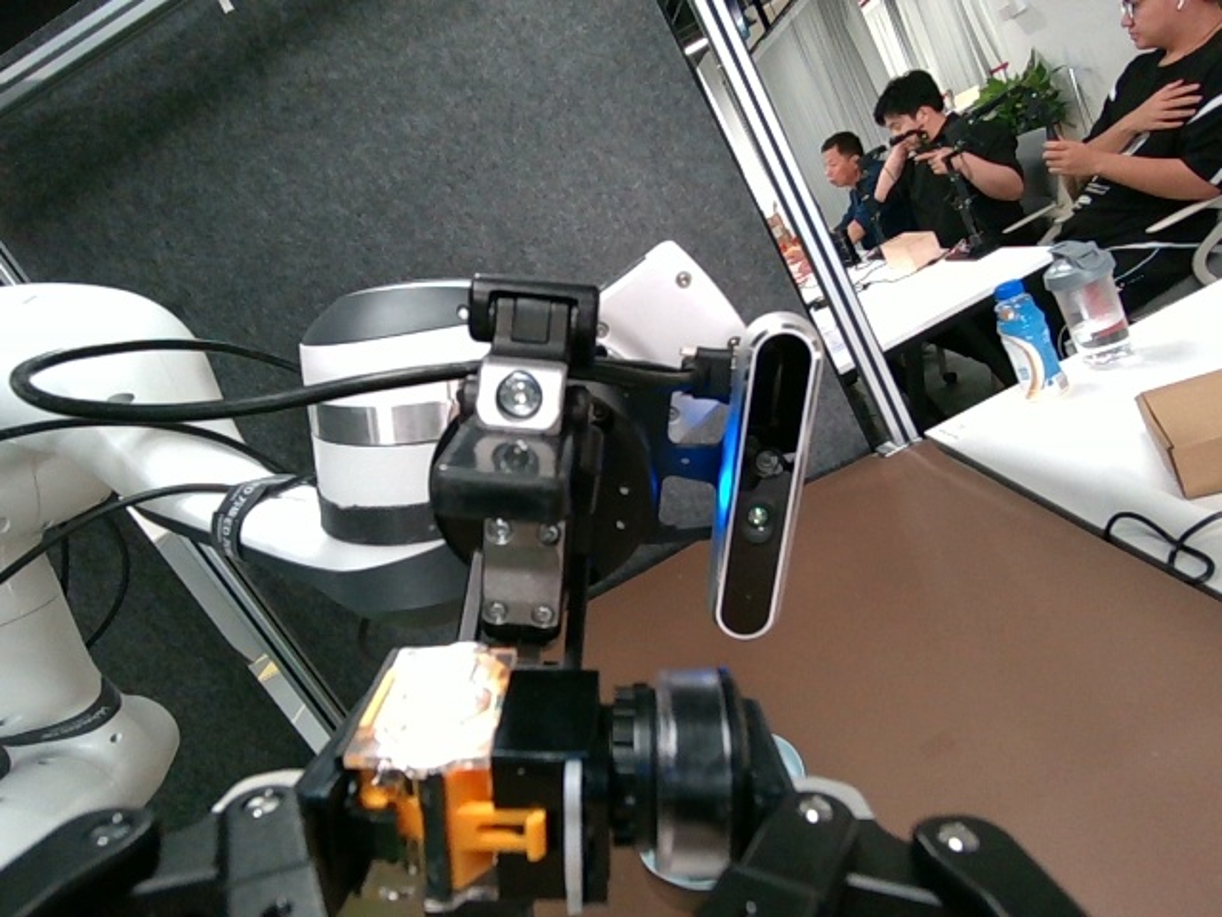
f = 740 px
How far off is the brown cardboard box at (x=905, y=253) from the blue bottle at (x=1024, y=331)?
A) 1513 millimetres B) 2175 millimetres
A)
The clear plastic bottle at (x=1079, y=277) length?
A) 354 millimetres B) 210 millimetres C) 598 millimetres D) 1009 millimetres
B)
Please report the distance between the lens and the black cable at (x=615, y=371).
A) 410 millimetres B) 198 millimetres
B)
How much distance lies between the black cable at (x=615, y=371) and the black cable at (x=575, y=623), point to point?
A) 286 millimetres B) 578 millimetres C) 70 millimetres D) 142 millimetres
C)
